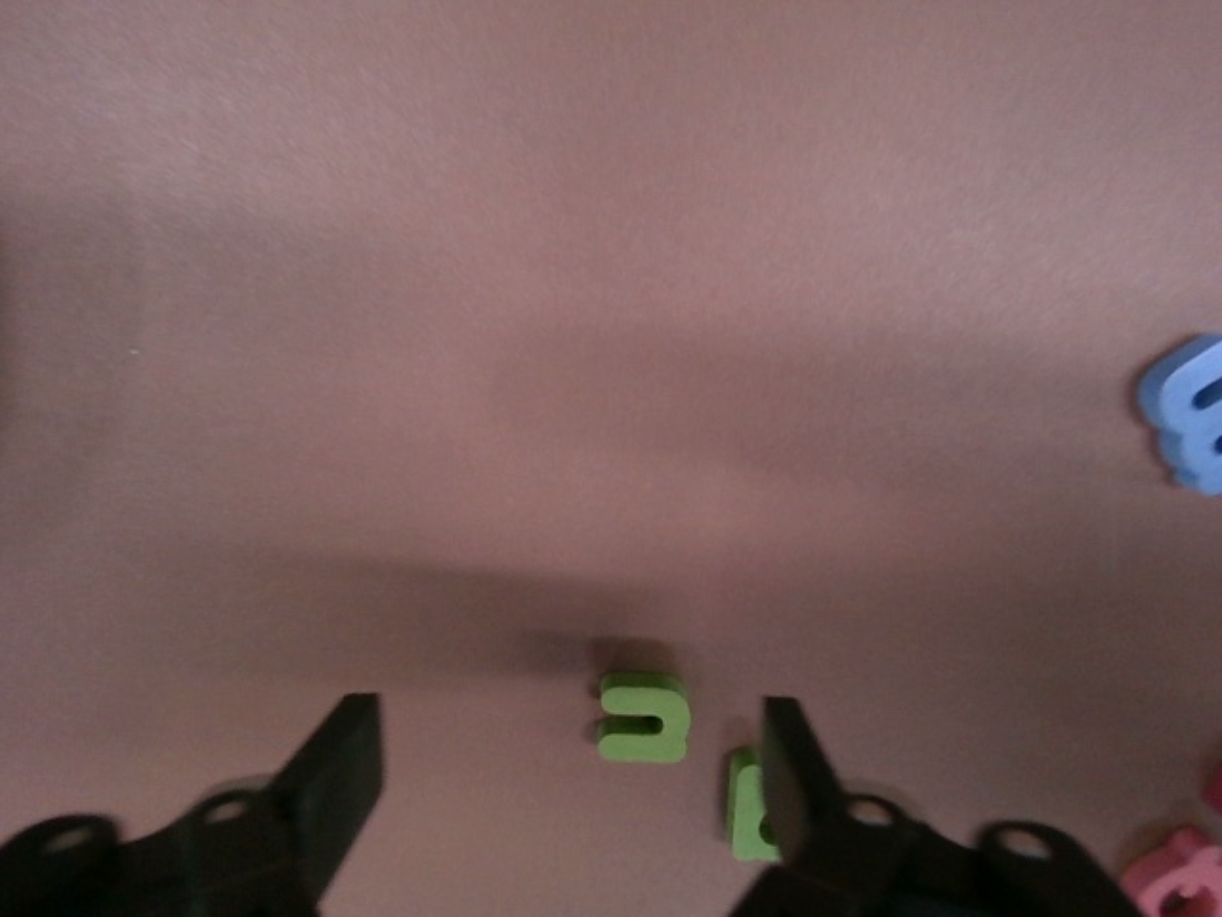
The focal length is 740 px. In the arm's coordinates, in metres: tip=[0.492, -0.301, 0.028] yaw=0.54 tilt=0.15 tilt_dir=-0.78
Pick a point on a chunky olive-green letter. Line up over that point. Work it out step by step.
Chunky olive-green letter: pixel (642, 715)
Spot straight below the gripper: (573, 664)
Offset right in the image ≈ 0.019 m
Offset up in the image ≈ -0.016 m
Image right, in the arm's axes = (cos(yaw), sin(yaw)) = (cos(0.54), sin(0.54)) = (0.858, 0.514)
Image up, in the arm's axes = (-sin(yaw), cos(yaw)) = (-0.514, 0.858)
Move = offset right · image right + offset up · image up = 0.019 · (0.858, 0.514) + (-0.016) · (-0.514, 0.858) = (0.025, -0.004) m
New position = tip + move = (0.492, -0.301) + (0.025, -0.004) = (0.517, -0.305) m
Length of the move = √(0.025² + (-0.004)²) = 0.025 m
Lined up already (within 0.02 m)? 0.025 ≥ 0.02, so no
